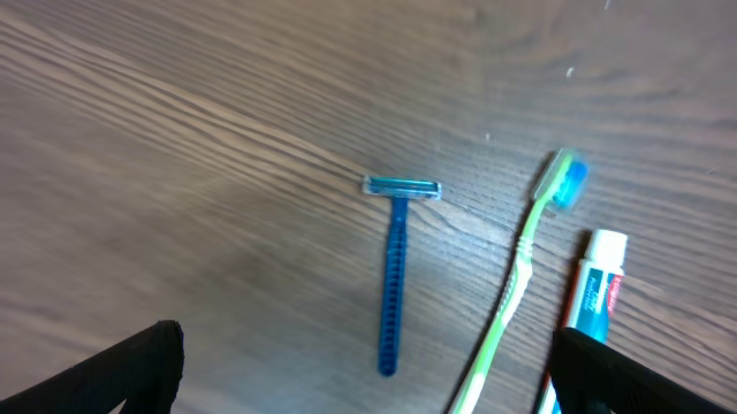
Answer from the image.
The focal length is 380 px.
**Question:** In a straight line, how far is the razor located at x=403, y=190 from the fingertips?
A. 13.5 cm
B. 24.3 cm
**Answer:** A.

